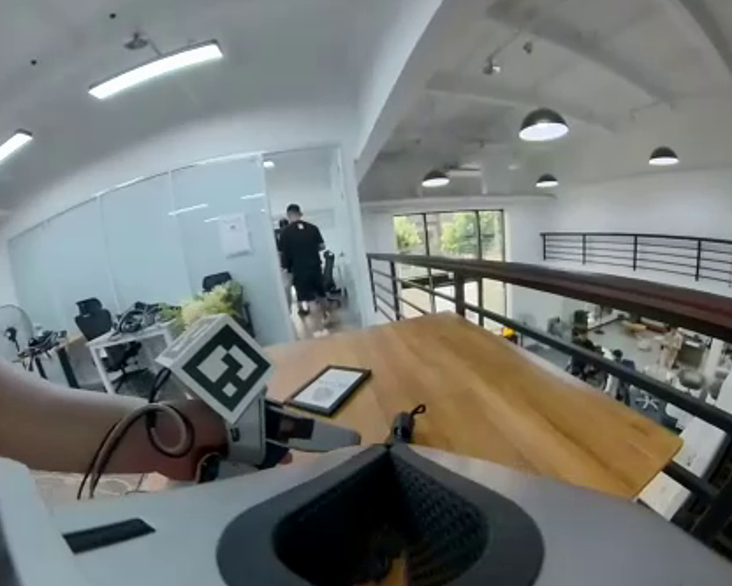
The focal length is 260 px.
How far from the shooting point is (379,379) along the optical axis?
702 millimetres

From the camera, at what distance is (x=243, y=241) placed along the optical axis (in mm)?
3021

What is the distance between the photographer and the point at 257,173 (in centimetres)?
292.4

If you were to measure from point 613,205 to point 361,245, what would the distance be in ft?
20.254

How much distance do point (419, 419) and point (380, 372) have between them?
24.0 centimetres

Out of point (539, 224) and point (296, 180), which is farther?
point (539, 224)

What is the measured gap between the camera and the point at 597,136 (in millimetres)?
4410

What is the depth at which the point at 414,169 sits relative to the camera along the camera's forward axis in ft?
18.644

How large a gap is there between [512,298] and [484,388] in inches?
297.87

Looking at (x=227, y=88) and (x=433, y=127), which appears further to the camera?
(x=433, y=127)

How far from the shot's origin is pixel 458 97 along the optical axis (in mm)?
3578

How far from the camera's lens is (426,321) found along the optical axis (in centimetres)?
108.7

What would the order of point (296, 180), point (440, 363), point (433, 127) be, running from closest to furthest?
1. point (440, 363)
2. point (296, 180)
3. point (433, 127)

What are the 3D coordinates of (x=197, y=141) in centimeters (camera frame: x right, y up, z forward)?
(-198.6, 176.9, 270.8)

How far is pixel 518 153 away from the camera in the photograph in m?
5.455

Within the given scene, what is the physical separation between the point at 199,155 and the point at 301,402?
3333 mm

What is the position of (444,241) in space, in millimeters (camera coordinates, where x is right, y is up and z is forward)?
(2097, 1406, 6976)

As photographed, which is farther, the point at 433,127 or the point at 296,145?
the point at 433,127

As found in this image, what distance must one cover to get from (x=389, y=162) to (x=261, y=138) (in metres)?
3.401

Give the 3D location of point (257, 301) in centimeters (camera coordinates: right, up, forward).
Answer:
(-131.4, -9.7, 317.3)

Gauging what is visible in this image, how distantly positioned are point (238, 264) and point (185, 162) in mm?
1374

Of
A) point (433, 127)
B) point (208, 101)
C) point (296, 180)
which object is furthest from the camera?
point (433, 127)

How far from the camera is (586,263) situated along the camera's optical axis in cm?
567.1
